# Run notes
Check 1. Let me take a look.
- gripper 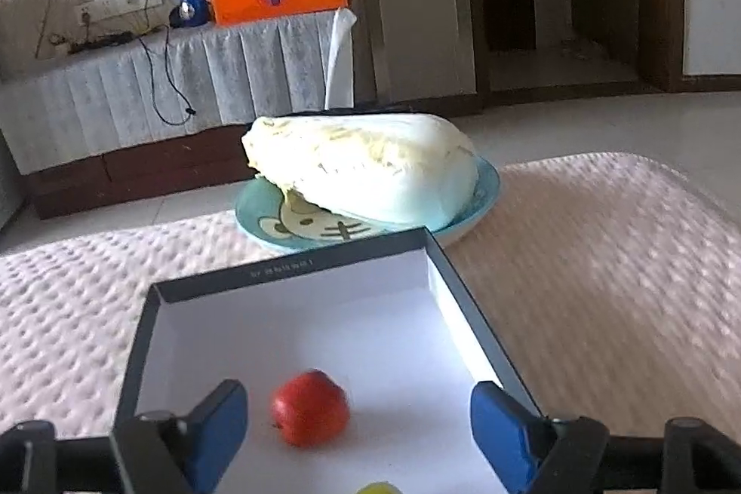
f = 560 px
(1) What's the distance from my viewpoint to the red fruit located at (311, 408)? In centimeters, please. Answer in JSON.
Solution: {"result_cm": 24.5}
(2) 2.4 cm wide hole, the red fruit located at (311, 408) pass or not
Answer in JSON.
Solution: {"result": false}
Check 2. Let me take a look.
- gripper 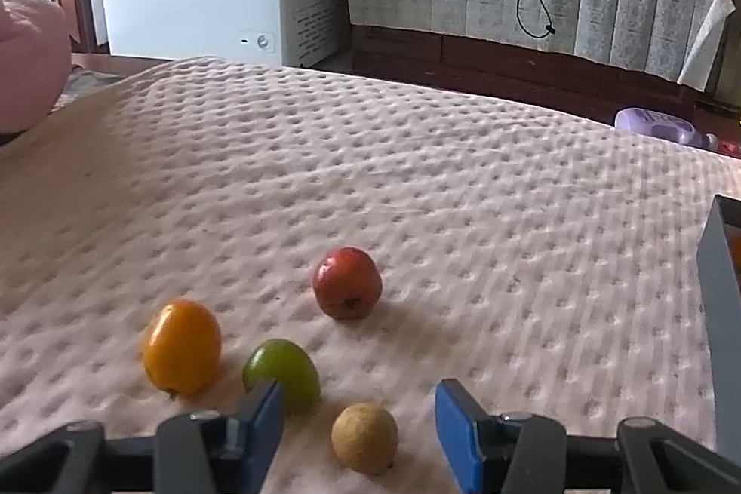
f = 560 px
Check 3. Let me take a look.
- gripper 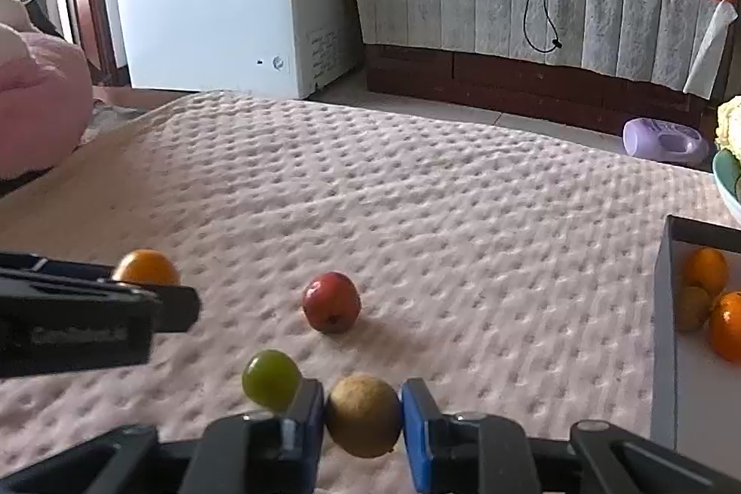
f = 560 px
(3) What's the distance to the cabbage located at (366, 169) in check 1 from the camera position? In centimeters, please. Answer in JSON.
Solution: {"result_cm": 38.8}
